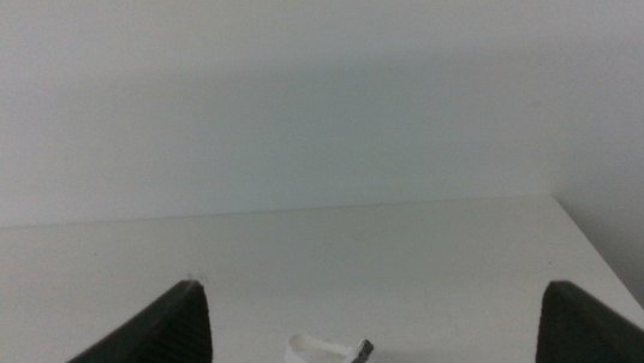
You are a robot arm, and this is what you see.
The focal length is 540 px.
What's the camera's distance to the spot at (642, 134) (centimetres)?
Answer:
Looks like 61.3 centimetres.
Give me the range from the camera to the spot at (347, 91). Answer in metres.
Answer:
0.615 metres.
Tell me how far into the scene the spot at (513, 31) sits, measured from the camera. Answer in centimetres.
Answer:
Roughly 58.0 centimetres.
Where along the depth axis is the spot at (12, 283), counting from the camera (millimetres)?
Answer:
I'd say 562 millimetres.
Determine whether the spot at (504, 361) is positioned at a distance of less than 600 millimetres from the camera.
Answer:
Yes.
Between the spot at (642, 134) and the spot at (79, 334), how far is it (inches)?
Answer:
Just about 24.3 inches.
